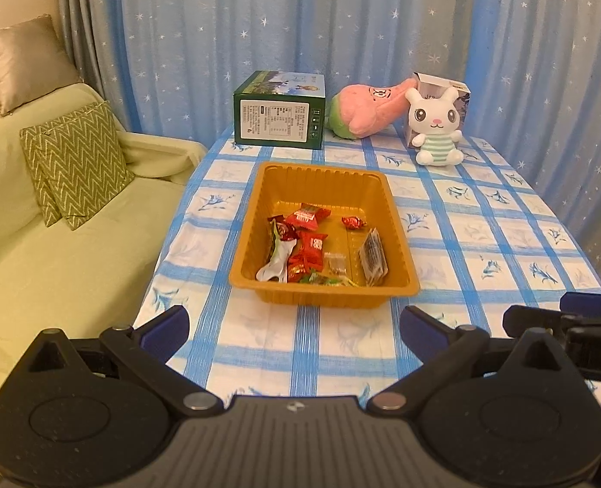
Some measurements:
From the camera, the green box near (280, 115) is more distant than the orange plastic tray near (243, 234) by 10.7 inches.
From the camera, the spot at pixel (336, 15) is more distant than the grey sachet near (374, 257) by 14.6 inches.
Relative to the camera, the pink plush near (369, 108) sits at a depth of 28.1 inches.
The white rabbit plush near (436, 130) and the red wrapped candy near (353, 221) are 13.6 inches apart.
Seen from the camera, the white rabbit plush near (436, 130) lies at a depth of 25.7 inches.
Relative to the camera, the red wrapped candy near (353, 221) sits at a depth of 20.1 inches.
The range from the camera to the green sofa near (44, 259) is 32.9 inches.
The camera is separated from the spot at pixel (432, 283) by 17.5 inches.
